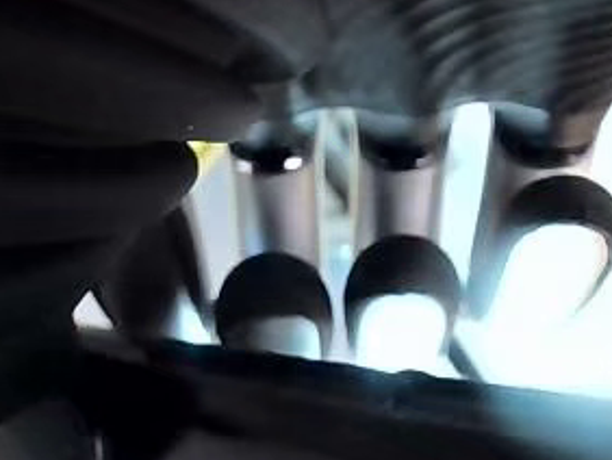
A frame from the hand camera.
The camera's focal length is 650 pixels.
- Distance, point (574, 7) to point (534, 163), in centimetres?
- 3.3 centimetres
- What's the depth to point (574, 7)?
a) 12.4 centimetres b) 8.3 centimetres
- b) 8.3 centimetres
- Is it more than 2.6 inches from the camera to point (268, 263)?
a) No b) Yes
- b) Yes
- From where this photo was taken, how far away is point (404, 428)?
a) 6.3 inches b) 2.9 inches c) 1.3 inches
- b) 2.9 inches
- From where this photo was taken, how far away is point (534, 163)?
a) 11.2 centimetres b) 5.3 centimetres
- a) 11.2 centimetres
